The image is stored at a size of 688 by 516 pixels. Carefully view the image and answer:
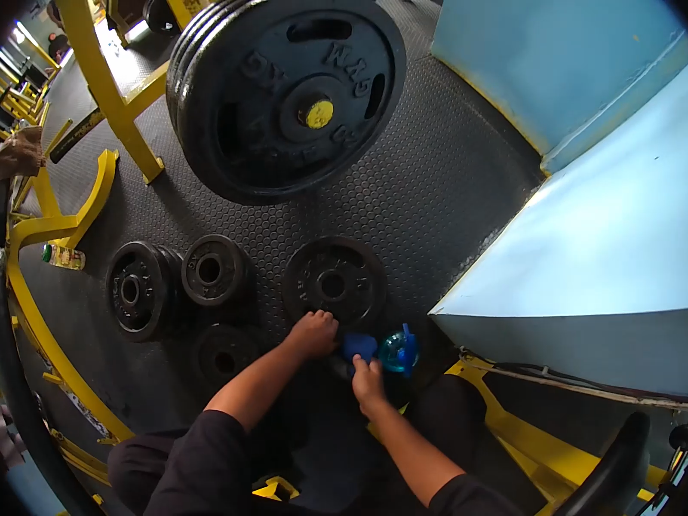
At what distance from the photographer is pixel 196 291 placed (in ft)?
1.649

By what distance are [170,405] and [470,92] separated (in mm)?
1487

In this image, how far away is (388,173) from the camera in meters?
0.695

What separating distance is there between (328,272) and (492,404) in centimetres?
53.7

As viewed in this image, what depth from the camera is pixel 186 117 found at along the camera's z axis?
8.36 inches

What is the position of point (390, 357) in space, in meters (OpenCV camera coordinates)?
(0.101, 0.220, 0.551)

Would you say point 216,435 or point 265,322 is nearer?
point 216,435

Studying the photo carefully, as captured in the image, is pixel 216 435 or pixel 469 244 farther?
pixel 469 244

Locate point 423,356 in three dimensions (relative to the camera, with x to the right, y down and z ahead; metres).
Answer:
(0.199, 0.246, 0.611)

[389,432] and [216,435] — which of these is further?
[389,432]

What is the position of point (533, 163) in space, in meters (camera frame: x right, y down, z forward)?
(0.656, -0.331, 0.706)

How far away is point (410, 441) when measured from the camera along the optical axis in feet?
1.103

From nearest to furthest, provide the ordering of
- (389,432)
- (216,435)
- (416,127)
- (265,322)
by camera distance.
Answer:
(216,435) < (389,432) < (265,322) < (416,127)

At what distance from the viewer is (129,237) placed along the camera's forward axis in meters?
0.677

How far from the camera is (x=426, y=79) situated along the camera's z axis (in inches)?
29.75

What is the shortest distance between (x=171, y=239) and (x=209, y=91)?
0.610m

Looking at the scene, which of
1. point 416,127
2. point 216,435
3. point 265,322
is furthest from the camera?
point 416,127

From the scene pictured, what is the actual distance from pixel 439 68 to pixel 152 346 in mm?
1369

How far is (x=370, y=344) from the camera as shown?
20.47 inches

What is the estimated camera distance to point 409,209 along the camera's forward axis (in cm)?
67.9

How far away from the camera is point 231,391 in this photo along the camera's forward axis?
300mm

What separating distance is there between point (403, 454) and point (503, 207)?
69.9 centimetres

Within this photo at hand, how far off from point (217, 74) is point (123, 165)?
0.909 m
